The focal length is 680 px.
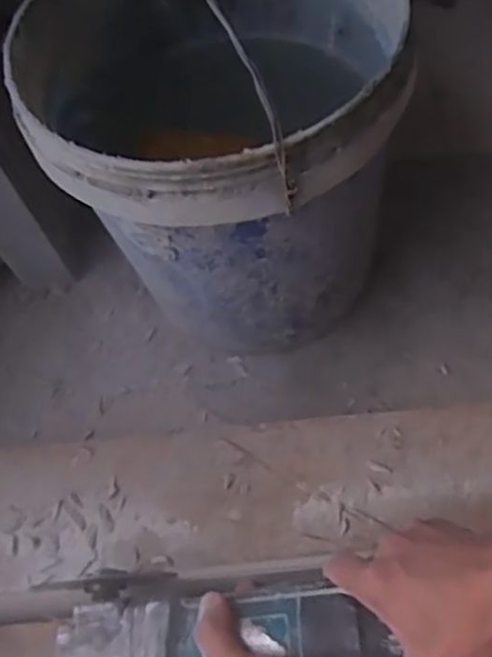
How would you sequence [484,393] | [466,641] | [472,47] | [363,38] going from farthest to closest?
[472,47], [484,393], [363,38], [466,641]

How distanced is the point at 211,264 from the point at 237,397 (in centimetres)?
19.7

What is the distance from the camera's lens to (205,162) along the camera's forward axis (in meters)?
0.417

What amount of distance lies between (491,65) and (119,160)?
0.620 meters

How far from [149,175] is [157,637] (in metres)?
0.294

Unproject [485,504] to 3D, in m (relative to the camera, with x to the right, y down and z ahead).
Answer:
(0.191, 0.139, 0.543)

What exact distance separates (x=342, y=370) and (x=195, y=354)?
0.500 ft

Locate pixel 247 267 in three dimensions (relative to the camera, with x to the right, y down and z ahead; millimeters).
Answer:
(1, -49, 543)

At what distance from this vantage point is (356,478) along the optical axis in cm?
57.0

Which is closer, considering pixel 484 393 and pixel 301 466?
pixel 301 466

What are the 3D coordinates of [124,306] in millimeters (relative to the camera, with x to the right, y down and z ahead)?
(-130, -26, 756)

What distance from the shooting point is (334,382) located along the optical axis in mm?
686

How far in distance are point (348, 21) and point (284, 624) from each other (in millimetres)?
485

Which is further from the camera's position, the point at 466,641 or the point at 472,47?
the point at 472,47

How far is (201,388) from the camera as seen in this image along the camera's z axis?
0.697 meters

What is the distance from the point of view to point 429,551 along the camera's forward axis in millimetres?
435

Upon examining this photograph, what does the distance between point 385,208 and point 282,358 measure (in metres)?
0.208

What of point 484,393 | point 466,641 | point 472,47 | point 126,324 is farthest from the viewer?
point 472,47

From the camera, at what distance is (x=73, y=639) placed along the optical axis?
48.4 centimetres

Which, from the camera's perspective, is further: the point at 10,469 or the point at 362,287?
the point at 362,287

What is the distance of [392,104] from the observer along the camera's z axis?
1.482 ft

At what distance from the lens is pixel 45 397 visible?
71.5cm

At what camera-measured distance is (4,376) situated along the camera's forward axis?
0.738 m
